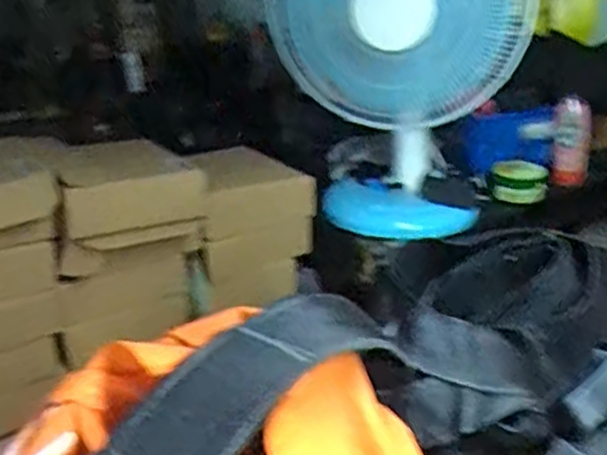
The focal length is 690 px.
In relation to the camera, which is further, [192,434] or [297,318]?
[297,318]

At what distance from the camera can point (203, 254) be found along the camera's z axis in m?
1.134

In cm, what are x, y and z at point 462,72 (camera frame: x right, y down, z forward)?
(26.5, -25.9, 115.4)

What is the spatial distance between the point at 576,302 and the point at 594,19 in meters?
1.130

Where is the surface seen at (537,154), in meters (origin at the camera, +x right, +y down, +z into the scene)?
(0.466, -0.146, 1.378)

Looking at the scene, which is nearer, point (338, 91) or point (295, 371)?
point (295, 371)

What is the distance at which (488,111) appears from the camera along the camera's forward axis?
1.428m

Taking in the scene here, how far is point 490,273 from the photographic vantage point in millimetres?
601

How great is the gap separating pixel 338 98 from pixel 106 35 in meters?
1.261

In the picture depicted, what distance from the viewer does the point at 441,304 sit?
0.593 metres

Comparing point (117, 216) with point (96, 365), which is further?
point (117, 216)

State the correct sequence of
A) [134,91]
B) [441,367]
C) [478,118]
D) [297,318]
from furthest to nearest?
[134,91] → [478,118] → [441,367] → [297,318]

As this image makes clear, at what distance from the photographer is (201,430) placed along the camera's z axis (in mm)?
373

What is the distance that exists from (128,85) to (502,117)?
49.54 inches

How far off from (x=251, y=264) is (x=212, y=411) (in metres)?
0.833

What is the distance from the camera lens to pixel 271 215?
1.181m

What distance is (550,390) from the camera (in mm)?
578

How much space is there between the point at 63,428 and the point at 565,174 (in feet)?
3.932

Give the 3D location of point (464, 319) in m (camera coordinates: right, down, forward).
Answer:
(0.134, 0.077, 0.575)

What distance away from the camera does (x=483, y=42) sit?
44.35 inches

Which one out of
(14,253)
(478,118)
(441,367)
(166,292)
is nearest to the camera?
(441,367)

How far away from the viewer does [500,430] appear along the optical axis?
0.573 m

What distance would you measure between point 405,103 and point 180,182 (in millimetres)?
413
